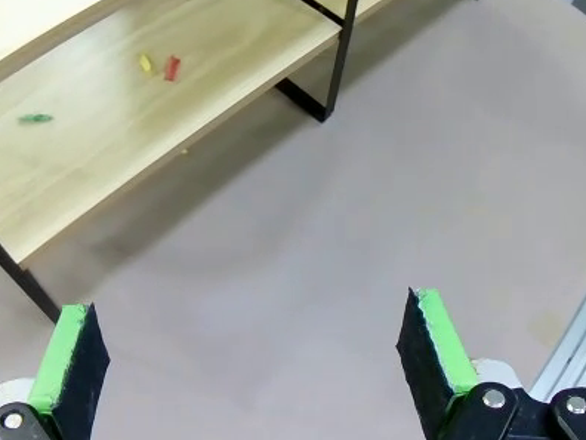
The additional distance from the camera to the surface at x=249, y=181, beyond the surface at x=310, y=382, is 10cm.
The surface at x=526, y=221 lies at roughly 64cm from the camera.
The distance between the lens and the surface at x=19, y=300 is 53cm.
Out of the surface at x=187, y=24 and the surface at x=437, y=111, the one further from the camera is the surface at x=437, y=111.
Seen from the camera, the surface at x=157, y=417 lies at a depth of 49cm.
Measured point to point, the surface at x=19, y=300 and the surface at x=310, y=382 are 32cm apart.
